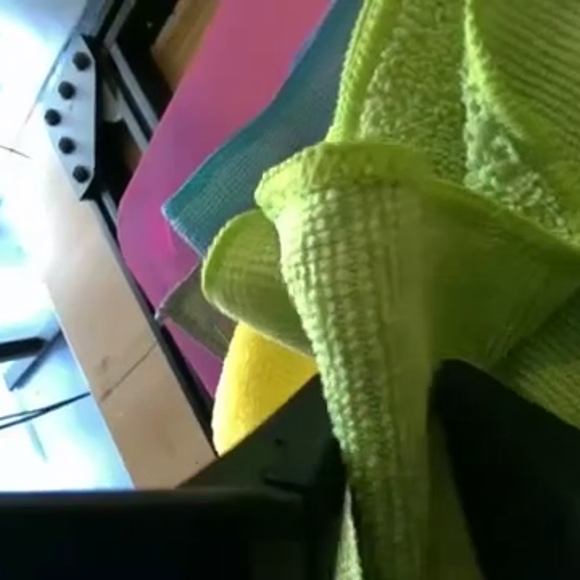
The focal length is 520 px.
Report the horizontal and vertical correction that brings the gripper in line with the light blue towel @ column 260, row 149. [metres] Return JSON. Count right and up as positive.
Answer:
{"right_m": -0.043, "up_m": 0.042}
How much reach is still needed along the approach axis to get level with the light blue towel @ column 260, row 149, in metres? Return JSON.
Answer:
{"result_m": 0.083}
